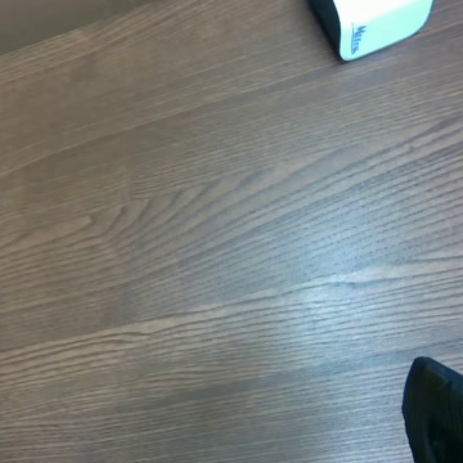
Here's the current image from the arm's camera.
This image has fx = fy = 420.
1. how much do i slide the jaws over and up or down so they're lined up on the white barcode scanner
17.6 centimeters right, 7.6 centimeters up
2. Tell me the along-axis distance from the gripper's tips to the white barcode scanner.
approximately 36.7 centimeters
